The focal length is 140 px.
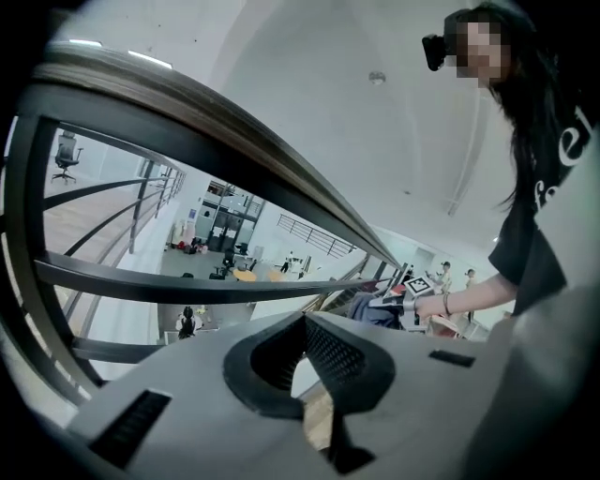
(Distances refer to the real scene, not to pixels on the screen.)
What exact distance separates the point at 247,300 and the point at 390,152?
4415mm

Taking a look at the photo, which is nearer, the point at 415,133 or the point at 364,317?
the point at 364,317

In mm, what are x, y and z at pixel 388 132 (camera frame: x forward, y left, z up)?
(2481, -1956, 2473)

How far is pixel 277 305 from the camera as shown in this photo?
284.7 cm

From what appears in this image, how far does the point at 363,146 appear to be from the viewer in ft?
10.847

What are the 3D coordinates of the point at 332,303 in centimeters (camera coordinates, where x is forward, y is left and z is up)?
(433.2, -95.0, -205.4)

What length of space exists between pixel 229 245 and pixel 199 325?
20.700 ft

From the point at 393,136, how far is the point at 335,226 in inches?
150.36

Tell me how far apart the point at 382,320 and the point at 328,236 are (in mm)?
7036

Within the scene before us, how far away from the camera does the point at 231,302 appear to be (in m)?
0.246

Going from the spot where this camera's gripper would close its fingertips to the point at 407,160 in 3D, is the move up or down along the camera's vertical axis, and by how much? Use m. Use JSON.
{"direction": "up", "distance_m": 2.180}

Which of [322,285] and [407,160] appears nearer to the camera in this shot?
[322,285]

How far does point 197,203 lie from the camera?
6.179m

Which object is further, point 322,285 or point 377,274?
point 377,274

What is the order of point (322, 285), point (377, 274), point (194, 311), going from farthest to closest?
point (194, 311) → point (377, 274) → point (322, 285)

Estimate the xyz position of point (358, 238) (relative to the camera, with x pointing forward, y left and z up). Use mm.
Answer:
(433, -176, 5)

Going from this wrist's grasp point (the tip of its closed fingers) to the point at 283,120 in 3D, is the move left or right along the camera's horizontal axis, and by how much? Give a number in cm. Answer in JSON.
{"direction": "left", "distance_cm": 53.8}

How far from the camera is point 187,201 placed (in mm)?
5738

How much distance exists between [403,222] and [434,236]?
1.290 metres

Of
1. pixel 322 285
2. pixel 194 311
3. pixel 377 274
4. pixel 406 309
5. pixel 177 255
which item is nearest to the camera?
pixel 406 309

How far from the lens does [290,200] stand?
21.4 cm

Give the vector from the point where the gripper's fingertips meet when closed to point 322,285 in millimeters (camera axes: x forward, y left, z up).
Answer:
(390, -64, -112)

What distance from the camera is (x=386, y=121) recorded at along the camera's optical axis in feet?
7.250

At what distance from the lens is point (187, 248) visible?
611.3 cm

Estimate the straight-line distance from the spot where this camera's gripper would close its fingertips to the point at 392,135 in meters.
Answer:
4.020

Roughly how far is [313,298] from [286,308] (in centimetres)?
97.8

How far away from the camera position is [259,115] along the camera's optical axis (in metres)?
2.988
